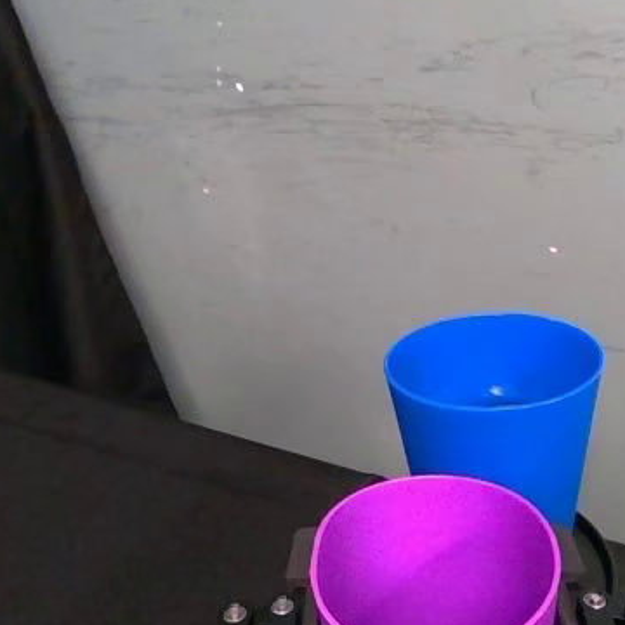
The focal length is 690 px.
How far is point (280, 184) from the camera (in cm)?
71.6
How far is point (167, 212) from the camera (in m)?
0.832
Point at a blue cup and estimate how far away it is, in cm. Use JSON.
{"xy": [493, 389], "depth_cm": 22.9}
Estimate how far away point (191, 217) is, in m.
0.813
